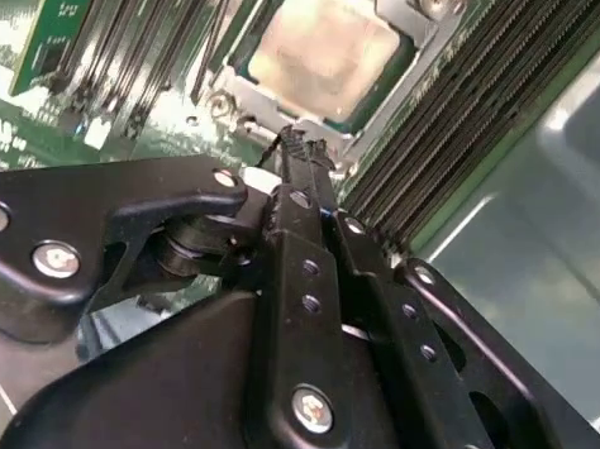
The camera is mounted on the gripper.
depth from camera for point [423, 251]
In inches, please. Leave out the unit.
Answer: 9.2
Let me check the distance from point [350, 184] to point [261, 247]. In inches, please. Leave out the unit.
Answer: 4.5
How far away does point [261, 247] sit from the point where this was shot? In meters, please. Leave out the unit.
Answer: 0.104
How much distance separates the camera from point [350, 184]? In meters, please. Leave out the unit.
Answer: 0.211
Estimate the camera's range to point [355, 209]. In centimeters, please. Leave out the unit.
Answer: 21.7
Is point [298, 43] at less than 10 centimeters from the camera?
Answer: no
